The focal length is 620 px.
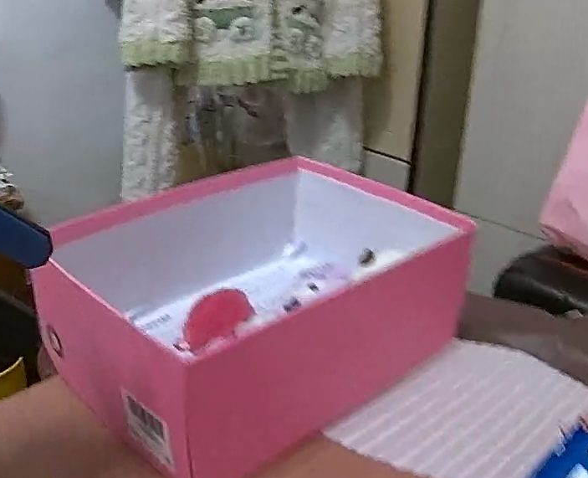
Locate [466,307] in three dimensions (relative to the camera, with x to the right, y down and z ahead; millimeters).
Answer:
(178, 68, 626)

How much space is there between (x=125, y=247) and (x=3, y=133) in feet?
4.161

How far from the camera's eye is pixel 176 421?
0.320 m

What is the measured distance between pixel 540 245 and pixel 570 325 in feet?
1.916

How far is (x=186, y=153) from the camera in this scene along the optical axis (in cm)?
172.6

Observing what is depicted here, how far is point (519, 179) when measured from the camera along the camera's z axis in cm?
115.6

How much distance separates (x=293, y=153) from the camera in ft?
4.958

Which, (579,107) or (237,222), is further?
(579,107)

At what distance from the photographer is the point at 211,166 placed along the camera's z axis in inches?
70.68

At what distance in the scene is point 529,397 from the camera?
1.497 feet

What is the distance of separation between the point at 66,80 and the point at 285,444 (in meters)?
1.492

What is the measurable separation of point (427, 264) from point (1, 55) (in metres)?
1.430

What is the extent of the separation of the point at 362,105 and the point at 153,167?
536 mm

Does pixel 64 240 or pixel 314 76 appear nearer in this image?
pixel 64 240

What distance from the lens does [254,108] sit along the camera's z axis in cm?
164.4

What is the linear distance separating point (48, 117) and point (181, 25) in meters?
0.701

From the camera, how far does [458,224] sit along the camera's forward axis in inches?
19.43

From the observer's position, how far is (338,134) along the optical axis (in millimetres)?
1463

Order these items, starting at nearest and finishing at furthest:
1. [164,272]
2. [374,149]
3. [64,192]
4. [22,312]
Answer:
1. [22,312]
2. [164,272]
3. [374,149]
4. [64,192]

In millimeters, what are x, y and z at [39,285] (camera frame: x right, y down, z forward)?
(-186, 27, 430)

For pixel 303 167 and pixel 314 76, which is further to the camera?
pixel 314 76

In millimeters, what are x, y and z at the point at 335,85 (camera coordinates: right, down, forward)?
(90, -355, 1410)

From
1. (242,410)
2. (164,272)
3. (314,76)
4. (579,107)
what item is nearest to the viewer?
(242,410)
